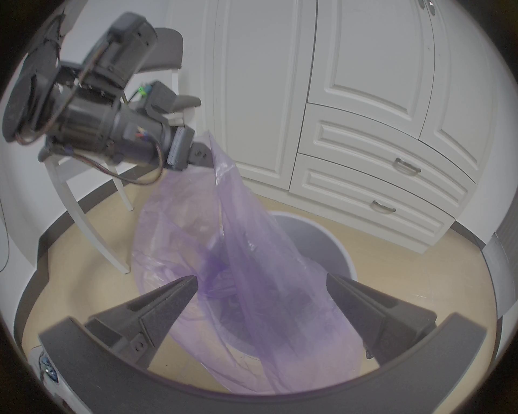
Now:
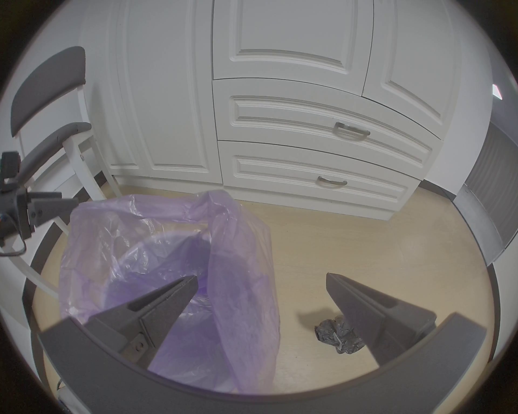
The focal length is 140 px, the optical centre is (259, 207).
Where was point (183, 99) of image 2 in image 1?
[275, 111]
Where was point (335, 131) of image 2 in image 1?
[394, 164]
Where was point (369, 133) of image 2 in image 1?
[420, 170]
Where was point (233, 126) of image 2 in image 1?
[314, 144]
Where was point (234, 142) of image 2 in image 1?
[311, 158]
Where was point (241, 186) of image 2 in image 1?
[305, 196]
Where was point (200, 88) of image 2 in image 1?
[294, 107]
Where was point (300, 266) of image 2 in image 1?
hidden
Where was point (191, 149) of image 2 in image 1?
[270, 155]
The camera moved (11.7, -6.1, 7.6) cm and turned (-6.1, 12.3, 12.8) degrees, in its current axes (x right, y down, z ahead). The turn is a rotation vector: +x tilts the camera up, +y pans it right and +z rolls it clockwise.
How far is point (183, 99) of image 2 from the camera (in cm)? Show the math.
Match in image 1: (275, 111)
Lens distortion: too large to triangulate
Depth ≈ 32.4 cm
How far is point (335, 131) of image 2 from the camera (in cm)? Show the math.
Match in image 1: (394, 164)
Lens distortion: too large to triangulate
Depth ≈ 33.6 cm
